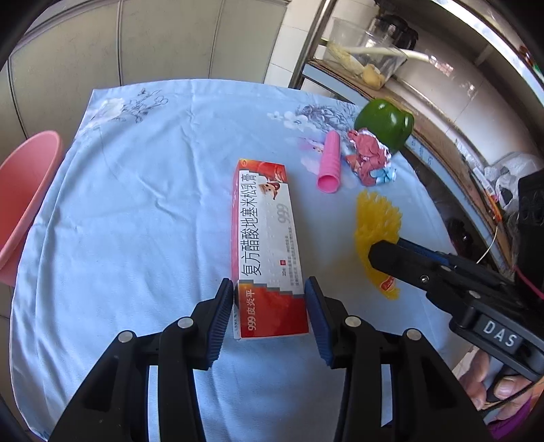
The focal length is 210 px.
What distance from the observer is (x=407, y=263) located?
0.099 m

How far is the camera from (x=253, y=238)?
0.131m

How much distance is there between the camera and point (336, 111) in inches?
11.90

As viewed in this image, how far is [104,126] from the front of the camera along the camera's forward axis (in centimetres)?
17.1

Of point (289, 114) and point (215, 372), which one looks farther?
point (289, 114)

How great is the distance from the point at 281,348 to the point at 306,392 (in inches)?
1.52

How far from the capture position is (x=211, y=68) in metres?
0.686

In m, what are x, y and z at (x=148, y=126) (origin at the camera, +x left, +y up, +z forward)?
(0.143, 0.123, 0.195)

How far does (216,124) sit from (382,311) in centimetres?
26.2

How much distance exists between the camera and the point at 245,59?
2.490 feet

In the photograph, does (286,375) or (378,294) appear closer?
(286,375)

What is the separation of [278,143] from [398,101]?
554mm

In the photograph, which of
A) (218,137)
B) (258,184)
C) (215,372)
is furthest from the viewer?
(218,137)

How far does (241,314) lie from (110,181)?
0.167 metres

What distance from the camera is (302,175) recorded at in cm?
21.3

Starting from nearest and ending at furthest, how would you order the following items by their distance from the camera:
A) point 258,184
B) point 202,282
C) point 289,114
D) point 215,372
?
point 215,372 < point 202,282 < point 258,184 < point 289,114

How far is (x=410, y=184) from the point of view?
0.269 metres

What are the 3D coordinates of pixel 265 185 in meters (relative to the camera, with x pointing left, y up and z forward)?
(0.003, 0.034, 0.157)

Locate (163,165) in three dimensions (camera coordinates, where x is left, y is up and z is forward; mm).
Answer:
(101, 62, 174)

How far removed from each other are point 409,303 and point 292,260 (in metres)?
0.140

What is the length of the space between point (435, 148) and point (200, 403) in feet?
1.865

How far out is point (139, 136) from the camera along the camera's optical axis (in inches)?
7.24
